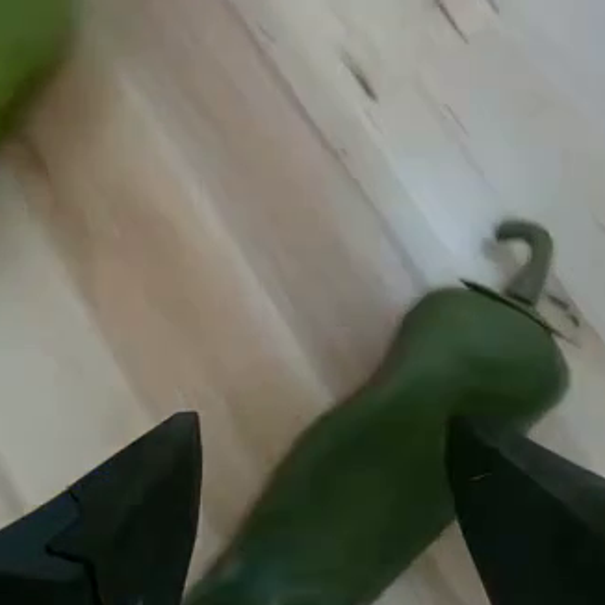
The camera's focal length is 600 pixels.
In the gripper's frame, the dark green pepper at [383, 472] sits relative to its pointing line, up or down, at 14 millimetres down.
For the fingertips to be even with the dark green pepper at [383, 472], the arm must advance 11 millimetres.
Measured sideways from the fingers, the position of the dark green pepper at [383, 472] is 13 millimetres right.
